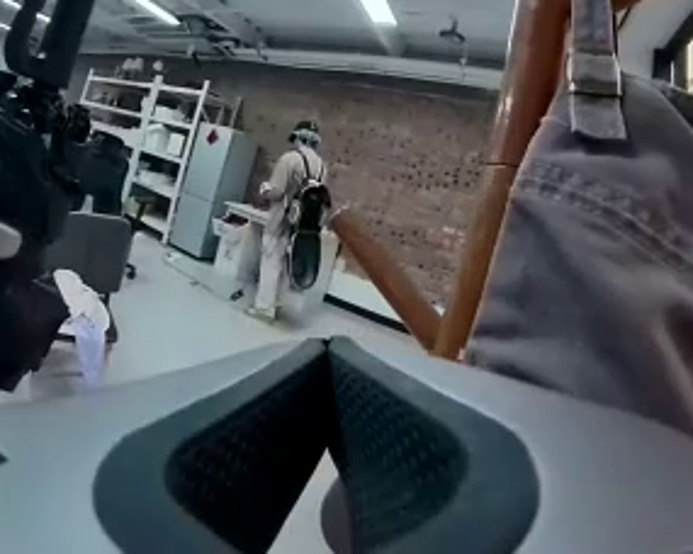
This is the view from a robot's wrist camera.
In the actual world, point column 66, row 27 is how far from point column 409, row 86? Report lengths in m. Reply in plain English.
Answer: roughly 3.79m
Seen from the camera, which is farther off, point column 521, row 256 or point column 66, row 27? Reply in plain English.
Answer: Point column 66, row 27 is further away.
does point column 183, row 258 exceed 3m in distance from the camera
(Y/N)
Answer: Y
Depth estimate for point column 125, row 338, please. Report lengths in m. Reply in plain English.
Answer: It's 2.14m away.
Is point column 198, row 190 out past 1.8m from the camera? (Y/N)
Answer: Y
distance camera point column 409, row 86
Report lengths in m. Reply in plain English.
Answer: 3.40m from the camera.
